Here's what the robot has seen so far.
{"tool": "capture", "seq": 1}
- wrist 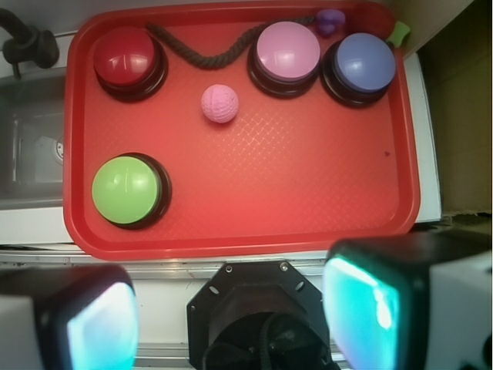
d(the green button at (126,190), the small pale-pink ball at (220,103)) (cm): 13.5
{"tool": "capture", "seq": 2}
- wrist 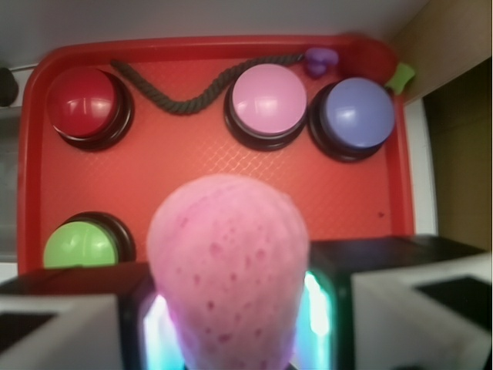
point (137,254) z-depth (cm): 25.4
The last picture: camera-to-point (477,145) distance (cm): 22.6
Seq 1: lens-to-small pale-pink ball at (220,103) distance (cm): 27.2
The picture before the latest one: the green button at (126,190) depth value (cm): 26.0
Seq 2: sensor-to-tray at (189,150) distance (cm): 26.3
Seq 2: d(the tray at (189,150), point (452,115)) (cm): 28.2
